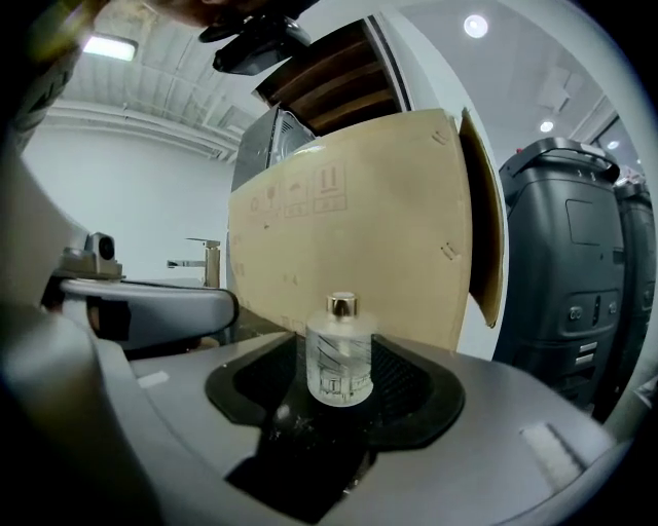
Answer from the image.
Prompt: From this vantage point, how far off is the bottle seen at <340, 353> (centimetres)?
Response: Estimated at 9.2cm.

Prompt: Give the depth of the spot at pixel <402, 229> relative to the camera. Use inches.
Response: Approximately 6.0in.

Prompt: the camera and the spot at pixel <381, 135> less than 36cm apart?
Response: Yes

